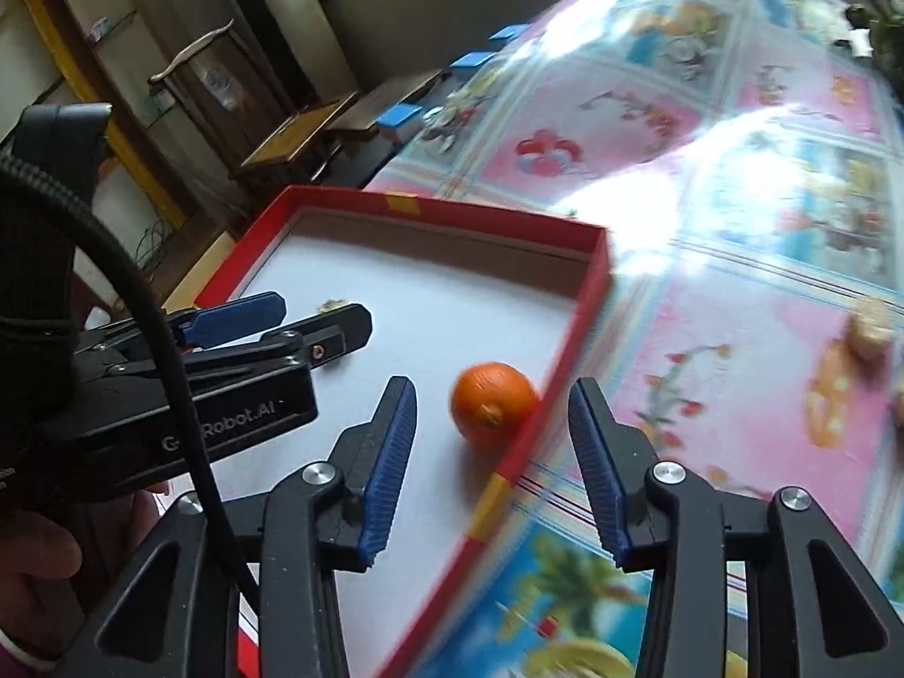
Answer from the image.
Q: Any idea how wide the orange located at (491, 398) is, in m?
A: 0.031
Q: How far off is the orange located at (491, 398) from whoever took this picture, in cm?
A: 16.2
